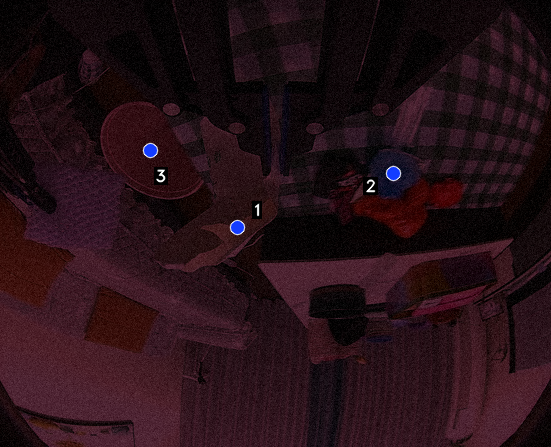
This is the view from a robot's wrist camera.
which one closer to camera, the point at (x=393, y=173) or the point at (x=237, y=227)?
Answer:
The point at (x=237, y=227)
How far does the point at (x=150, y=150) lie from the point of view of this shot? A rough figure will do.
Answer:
Around 18 inches
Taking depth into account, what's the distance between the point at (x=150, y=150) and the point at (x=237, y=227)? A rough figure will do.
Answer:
Around 19 inches
